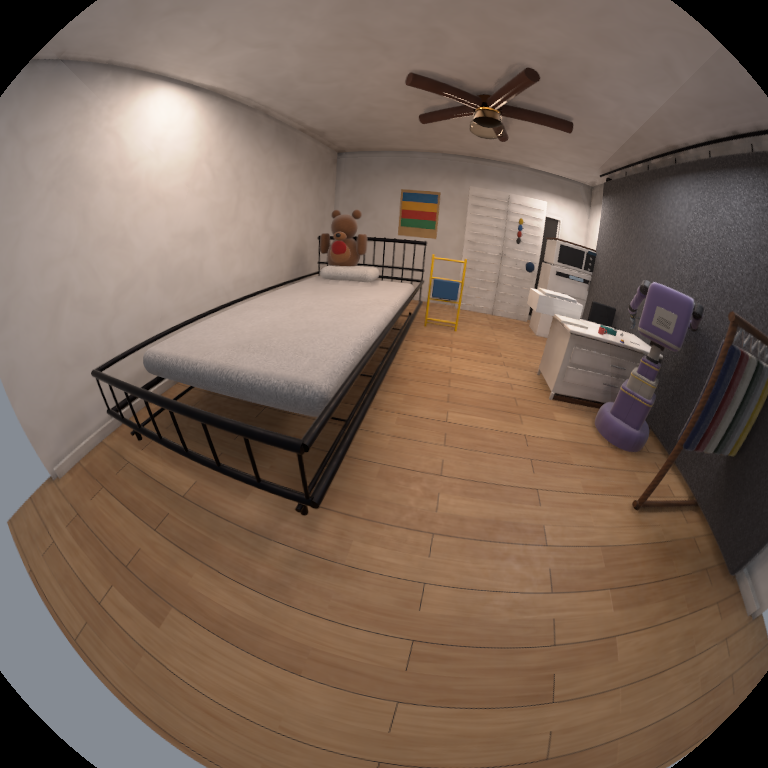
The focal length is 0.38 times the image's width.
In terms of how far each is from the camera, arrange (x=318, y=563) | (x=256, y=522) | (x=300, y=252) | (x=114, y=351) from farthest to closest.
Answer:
(x=300, y=252), (x=114, y=351), (x=256, y=522), (x=318, y=563)

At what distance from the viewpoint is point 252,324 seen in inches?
77.23

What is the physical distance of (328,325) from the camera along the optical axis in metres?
1.99

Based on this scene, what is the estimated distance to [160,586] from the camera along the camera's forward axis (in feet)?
2.65

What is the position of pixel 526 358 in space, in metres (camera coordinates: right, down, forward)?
(1.814, -0.325, 3.368)

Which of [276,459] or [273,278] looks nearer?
[276,459]

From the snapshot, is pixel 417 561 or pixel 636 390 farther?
pixel 636 390

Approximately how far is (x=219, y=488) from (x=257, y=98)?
12.471 feet

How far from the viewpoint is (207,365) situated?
4.584ft

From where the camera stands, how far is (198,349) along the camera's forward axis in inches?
60.79

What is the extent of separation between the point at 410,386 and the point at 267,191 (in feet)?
10.21

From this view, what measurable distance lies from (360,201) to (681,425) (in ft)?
19.50

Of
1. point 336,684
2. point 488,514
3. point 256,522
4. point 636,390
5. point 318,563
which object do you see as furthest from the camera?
point 636,390

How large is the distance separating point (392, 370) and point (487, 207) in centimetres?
370.5

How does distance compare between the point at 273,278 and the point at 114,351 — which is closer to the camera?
the point at 114,351

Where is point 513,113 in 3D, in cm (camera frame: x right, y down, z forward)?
(130.8, -273.2, 178.8)

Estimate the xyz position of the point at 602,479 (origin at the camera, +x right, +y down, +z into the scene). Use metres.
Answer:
(1.561, 0.682, 1.574)

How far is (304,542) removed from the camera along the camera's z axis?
119.9cm

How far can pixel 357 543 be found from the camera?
1226 mm

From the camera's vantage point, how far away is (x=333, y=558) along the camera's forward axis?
1.14 metres

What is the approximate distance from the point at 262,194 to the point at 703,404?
463.0 cm

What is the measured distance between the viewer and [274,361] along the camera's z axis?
144.9 centimetres

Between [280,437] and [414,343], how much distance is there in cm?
274.5
